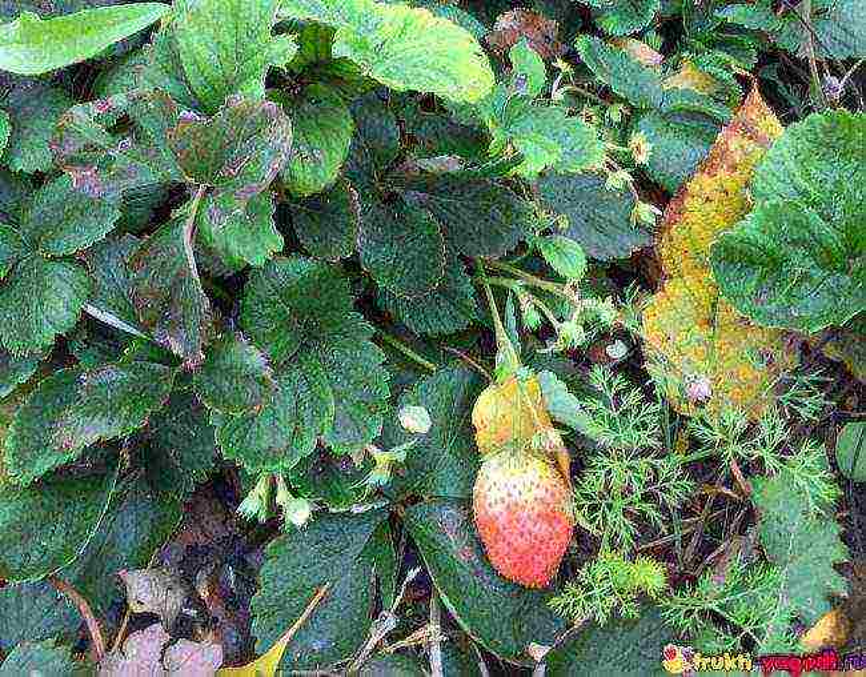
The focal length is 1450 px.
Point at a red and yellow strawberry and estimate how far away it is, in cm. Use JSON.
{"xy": [520, 483], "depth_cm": 43.1}
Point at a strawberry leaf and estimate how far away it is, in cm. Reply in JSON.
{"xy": [478, 584], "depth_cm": 44.7}
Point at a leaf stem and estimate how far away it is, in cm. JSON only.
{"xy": [498, 323], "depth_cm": 46.3}
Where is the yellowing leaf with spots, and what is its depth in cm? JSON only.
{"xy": [690, 289], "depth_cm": 48.7}
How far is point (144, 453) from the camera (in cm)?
44.6
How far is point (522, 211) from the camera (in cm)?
45.4
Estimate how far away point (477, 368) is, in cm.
46.8
